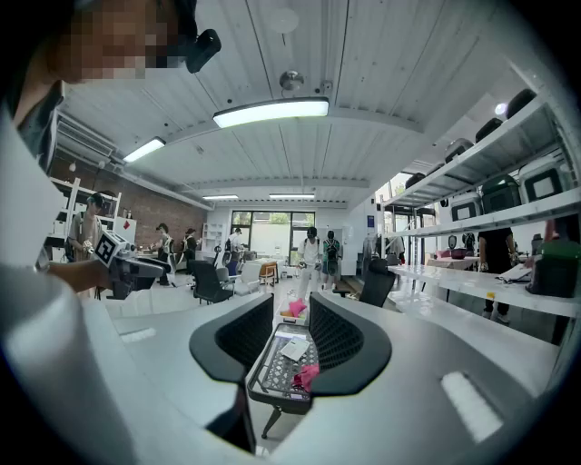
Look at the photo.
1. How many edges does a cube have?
Twelve edges
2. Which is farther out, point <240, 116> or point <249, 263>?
Of the pair point <240, 116> and point <249, 263>, the one farther out is point <249, 263>.
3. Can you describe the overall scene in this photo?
A wide fisheye view shows a bright indoor workspace with a white ribbed ceiling, a brick wall on the left and white shelves on the right. Several people stand around the room among chairs and tables. In the foreground, dark gripper jaws frame a basket-like tray with a few items in it.
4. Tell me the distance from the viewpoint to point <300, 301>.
The camera is separated from point <300, 301> by 6.9 feet.
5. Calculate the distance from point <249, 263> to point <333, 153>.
The distance from point <249, 263> to point <333, 153> is 8.7 feet.
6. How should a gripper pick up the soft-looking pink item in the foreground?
Pinch a raised fold gently and lift it straight up so it doesn't snag on its surroundings.
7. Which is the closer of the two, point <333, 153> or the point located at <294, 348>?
Of point <333, 153> and the point located at <294, 348>, the camera is closer to the point located at <294, 348>.
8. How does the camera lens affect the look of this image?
The fisheye lens bends straight lines and leaves dark, rounded corners around the picture.
